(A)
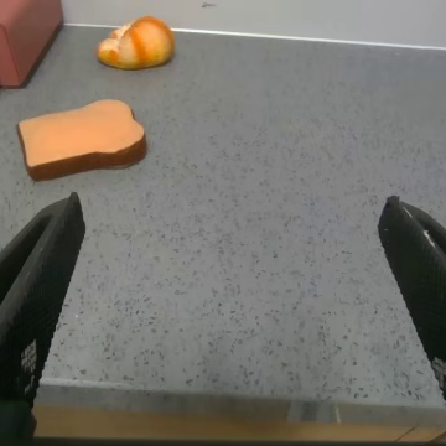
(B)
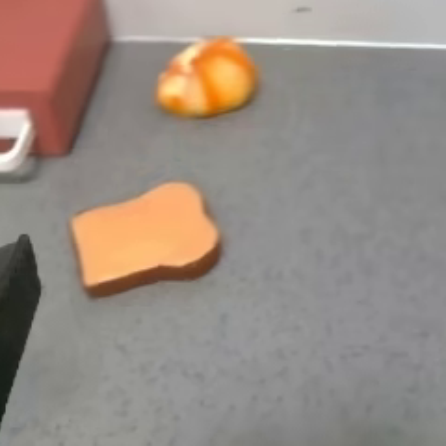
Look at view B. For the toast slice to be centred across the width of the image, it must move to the right.
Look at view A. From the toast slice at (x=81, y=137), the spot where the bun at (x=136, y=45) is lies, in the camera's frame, 3.4 centimetres to the right, 14.9 centimetres up and 12.6 centimetres forward.
